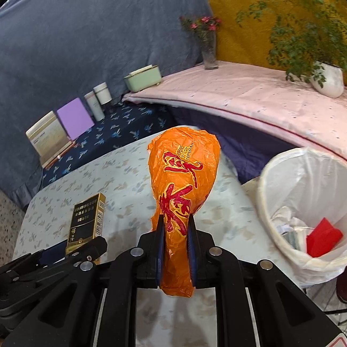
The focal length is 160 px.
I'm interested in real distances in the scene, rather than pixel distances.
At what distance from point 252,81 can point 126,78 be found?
670 mm

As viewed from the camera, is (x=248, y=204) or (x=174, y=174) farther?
(x=248, y=204)

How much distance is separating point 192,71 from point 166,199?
108.1cm

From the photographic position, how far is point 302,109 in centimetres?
34.0

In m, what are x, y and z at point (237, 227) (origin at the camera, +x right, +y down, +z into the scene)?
(0.090, 0.076, 0.216)

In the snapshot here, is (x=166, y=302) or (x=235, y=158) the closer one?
(x=166, y=302)

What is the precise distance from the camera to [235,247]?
0.641 ft

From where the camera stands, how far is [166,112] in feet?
2.637

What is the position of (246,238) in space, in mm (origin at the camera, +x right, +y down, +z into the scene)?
(100, 88, 198)

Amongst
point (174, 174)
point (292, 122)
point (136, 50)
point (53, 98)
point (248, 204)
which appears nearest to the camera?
point (174, 174)

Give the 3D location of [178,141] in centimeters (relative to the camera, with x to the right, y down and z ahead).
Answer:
(0.4, -2.7, 13.7)

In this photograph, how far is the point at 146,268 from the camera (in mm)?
67

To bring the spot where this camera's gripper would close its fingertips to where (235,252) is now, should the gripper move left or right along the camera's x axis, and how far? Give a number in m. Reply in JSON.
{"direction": "right", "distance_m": 0.079}

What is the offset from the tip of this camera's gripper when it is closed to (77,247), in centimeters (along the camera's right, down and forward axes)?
(-11.2, 4.0, 2.1)

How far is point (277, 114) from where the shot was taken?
0.326 metres

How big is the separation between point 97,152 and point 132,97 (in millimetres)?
398

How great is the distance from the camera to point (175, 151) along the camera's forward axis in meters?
0.130

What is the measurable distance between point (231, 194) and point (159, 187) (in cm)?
17.7

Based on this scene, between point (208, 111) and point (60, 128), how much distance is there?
2.695ft

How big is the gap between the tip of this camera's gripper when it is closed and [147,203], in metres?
0.179

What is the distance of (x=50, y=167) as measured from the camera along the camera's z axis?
2.194 ft

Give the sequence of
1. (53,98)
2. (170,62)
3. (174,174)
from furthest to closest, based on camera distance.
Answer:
(170,62)
(53,98)
(174,174)

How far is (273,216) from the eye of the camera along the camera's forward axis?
14.67 inches

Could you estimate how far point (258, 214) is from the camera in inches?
8.69

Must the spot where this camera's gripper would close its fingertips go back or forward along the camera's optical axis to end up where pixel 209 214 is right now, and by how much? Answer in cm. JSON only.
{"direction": "forward", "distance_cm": 11.8}

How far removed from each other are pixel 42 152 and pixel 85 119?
323 mm

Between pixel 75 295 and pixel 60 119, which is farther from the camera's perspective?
pixel 60 119
